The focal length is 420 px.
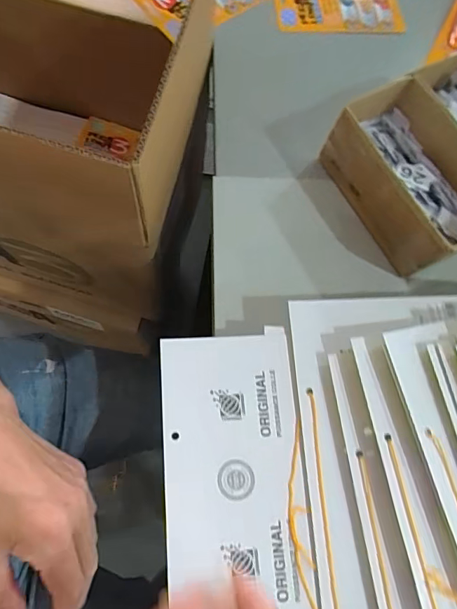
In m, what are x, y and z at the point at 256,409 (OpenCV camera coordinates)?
(0.021, 0.084, 0.344)

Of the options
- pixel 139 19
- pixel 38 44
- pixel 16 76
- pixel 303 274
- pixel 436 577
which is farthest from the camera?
pixel 16 76

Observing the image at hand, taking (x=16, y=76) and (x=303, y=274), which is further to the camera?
(x=16, y=76)

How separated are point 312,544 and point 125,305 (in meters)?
0.511

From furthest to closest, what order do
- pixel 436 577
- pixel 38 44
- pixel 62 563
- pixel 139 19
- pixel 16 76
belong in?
pixel 16 76
pixel 38 44
pixel 139 19
pixel 436 577
pixel 62 563

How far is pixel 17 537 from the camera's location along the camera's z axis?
0.239 meters

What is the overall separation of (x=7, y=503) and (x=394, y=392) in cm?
27.8

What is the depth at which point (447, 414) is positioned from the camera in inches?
12.93

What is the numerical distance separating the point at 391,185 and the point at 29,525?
0.378 meters

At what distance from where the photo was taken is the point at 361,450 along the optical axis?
0.334 metres

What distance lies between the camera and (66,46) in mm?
557

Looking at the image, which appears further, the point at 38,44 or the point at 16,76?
the point at 16,76

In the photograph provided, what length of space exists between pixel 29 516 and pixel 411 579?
26.0 centimetres

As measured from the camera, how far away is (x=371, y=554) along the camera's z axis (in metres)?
0.316

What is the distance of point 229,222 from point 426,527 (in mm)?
299

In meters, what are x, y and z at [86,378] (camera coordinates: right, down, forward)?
(-0.174, 0.090, 0.502)

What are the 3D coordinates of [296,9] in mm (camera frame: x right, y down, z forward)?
(80, -357, 511)

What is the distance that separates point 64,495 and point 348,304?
0.263 m

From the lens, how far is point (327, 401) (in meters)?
0.347

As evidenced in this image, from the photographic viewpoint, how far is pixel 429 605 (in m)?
0.302

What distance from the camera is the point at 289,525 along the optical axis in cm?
32.1

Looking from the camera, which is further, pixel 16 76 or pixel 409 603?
pixel 16 76

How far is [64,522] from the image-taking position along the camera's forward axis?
250 millimetres
